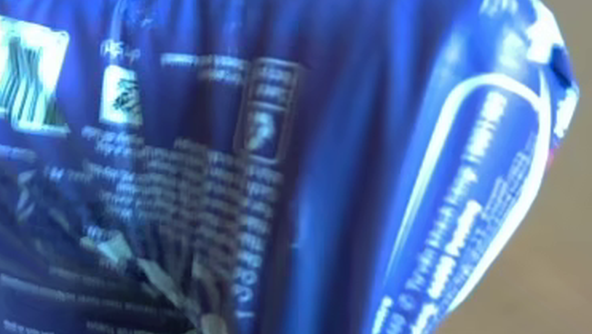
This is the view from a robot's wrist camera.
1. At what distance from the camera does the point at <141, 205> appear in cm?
9.0
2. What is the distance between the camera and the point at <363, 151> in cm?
6.9
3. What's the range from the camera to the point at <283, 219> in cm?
7.2
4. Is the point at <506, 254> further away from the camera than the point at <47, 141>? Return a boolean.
True
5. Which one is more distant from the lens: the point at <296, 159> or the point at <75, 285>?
point at <75, 285>
